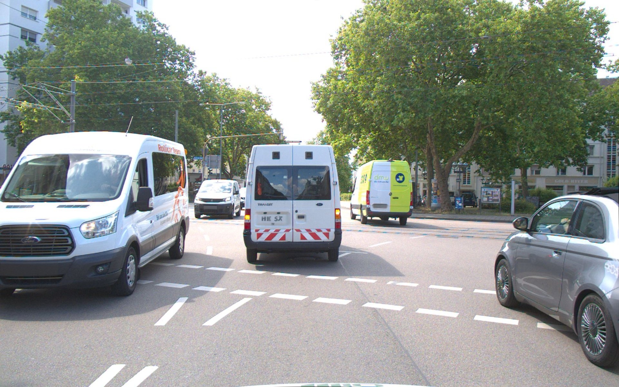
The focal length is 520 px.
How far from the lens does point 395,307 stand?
674 centimetres

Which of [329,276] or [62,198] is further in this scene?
[329,276]

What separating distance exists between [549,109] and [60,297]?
34490 mm

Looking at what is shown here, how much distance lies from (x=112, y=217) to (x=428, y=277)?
5195 mm

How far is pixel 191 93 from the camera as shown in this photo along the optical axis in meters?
60.3

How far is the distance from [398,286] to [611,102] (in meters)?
61.4

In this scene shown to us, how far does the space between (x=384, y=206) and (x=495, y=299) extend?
1388cm

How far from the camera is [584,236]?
5.16 metres

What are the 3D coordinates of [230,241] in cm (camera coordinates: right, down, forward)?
(-235, 136, 1460)

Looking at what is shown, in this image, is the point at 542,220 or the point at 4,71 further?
the point at 4,71

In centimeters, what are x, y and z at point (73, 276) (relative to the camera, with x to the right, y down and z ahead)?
(-321, 110, 695)

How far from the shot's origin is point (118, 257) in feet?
23.7

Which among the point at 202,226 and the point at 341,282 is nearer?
the point at 341,282

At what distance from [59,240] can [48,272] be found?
418 millimetres

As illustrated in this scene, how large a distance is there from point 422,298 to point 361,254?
4785mm

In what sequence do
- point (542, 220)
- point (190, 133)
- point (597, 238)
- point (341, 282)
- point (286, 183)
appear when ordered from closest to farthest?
point (597, 238)
point (542, 220)
point (341, 282)
point (286, 183)
point (190, 133)

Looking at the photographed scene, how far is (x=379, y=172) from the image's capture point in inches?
834

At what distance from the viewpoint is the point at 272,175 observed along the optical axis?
40.9 feet

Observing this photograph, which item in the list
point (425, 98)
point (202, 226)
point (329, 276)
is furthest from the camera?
point (425, 98)

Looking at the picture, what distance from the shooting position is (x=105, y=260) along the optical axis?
7136 millimetres

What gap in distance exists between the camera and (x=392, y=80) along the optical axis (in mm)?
36845

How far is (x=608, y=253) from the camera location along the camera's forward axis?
15.4ft

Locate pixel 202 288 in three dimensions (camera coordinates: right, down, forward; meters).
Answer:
(-1.72, 1.44, 8.03)
